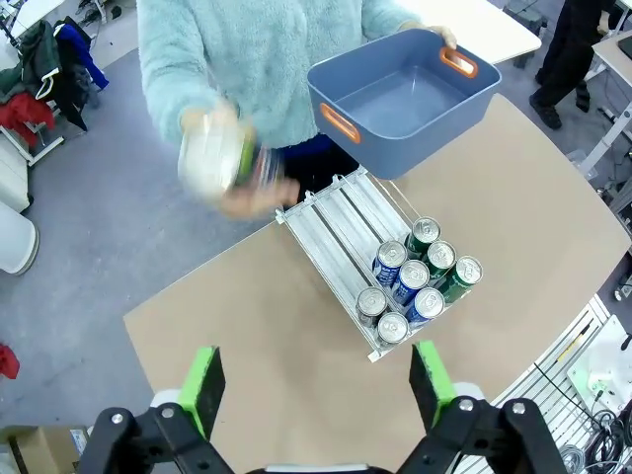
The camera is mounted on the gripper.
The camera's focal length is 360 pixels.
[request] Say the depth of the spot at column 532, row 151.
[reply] It's 32.1 inches away.
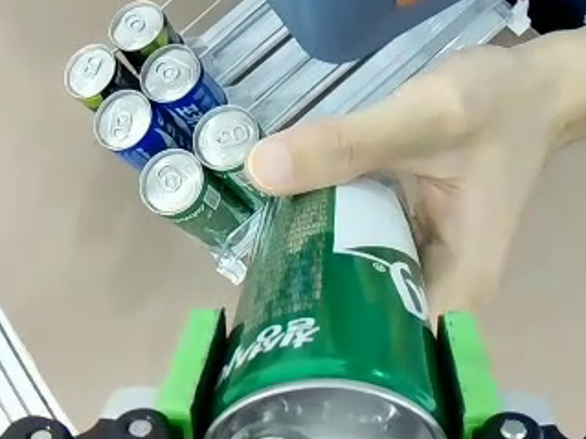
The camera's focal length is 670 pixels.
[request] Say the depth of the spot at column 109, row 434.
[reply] It's 4.2 inches away.
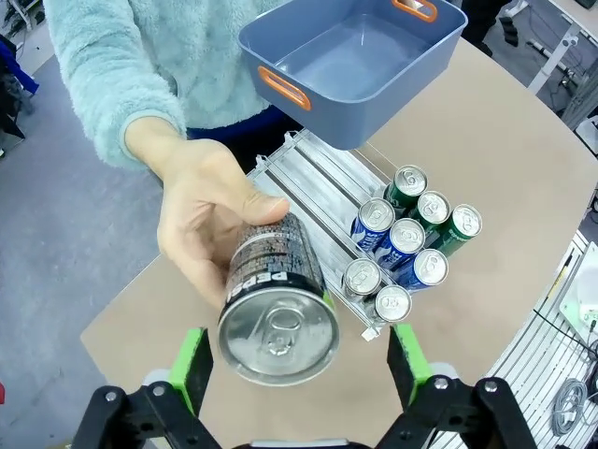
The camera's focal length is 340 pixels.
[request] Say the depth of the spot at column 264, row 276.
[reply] It's 5.5 inches away.
